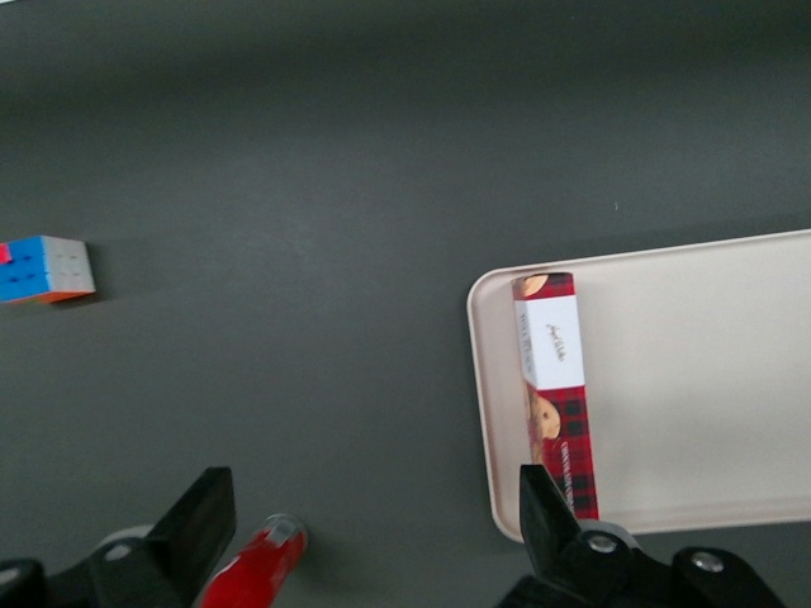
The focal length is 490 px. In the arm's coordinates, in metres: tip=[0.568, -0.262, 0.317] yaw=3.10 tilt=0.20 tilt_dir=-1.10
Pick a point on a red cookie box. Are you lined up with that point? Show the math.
Red cookie box: at (556, 379)
Where the gripper would land: (427, 367)
Offset right in the picture ~ 0.104 m
Offset up in the picture ~ 0.001 m
Picture right, in the arm's axes = (cos(yaw), sin(yaw)) = (cos(3.10), sin(3.10)) = (-0.999, 0.042)
Picture up, in the arm's axes = (-sin(yaw), cos(yaw)) = (-0.042, -0.999)
Move = offset right * picture right + offset up * picture up = 0.104 * (-0.999, 0.042) + 0.001 * (-0.042, -0.999) = (-0.104, 0.003) m
Goal = tip + move = (0.568, -0.262) + (-0.104, 0.003) = (0.464, -0.259) m
Length of the move = sqrt((-0.104)**2 + 0.003**2) = 0.104 m
Lined up (within 0.02 m)? 0.104 >= 0.02, so no
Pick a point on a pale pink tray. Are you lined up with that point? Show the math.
Pale pink tray: at (683, 369)
Where the gripper would land: (427, 367)
Offset right in the picture ~ 0.237 m
Offset up in the picture ~ -0.001 m
Picture right, in the arm's axes = (cos(yaw), sin(yaw)) = (cos(3.10), sin(3.10)) = (-0.999, 0.042)
Picture up, in the arm's axes = (-sin(yaw), cos(yaw)) = (-0.042, -0.999)
Move = offset right * picture right + offset up * picture up = 0.237 * (-0.999, 0.042) + (-0.001) * (-0.042, -0.999) = (-0.237, 0.011) m
Goal = tip + move = (0.568, -0.262) + (-0.237, 0.011) = (0.331, -0.251) m
Length of the move = sqrt((-0.237)**2 + 0.011**2) = 0.237 m
Lined up (within 0.02 m)? 0.237 >= 0.02, so no
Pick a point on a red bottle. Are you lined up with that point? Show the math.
Red bottle: at (256, 569)
Where the gripper would land: (427, 367)
Offset right in the picture ~ -0.145 m
Offset up in the picture ~ -0.168 m
Picture right, in the arm's axes = (cos(yaw), sin(yaw)) = (cos(3.10), sin(3.10)) = (-0.999, 0.042)
Picture up, in the arm's axes = (-sin(yaw), cos(yaw)) = (-0.042, -0.999)
Move = offset right * picture right + offset up * picture up = -0.145 * (-0.999, 0.042) + (-0.168) * (-0.042, -0.999) = (0.152, 0.162) m
Goal = tip + move = (0.568, -0.262) + (0.152, 0.162) = (0.720, -0.100) m
Length of the move = sqrt(0.152**2 + 0.162**2) = 0.222 m
Lined up (within 0.02 m)? 0.222 >= 0.02, so no
